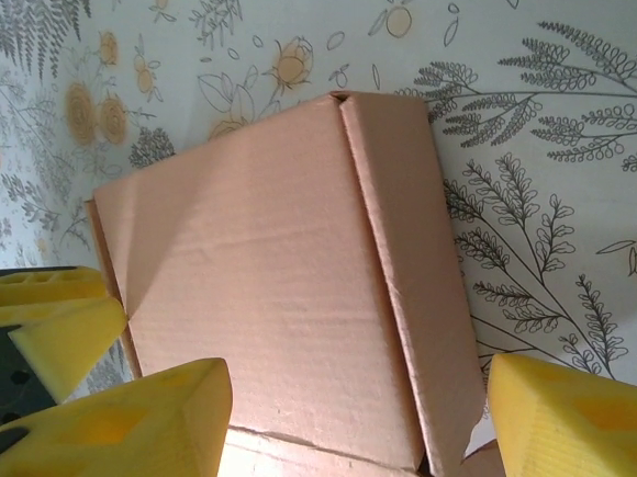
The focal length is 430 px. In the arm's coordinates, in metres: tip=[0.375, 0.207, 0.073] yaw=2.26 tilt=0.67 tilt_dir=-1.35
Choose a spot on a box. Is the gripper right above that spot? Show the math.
Box: at (283, 249)
Spot straight below the gripper: (403, 343)
Error right in the picture ≈ -0.038 m
Error up in the picture ≈ 0.021 m
Picture right, in the arm's axes = (cos(yaw), sin(yaw)) = (cos(2.26), sin(2.26)) = (-0.636, 0.772)
Picture up, in the arm's axes = (-sin(yaw), cos(yaw)) = (-0.772, -0.636)
Move = error right × picture right + error up × picture up = -0.038 × (-0.636, 0.772) + 0.021 × (-0.772, -0.636) = (0.008, -0.043) m
Goal = tip + move = (0.375, 0.207) + (0.008, -0.043) = (0.383, 0.164) m
Length of the move = √(0.008² + (-0.043)²) = 0.044 m
Lined up (within 0.02 m)? 0.044 ≥ 0.02, so no
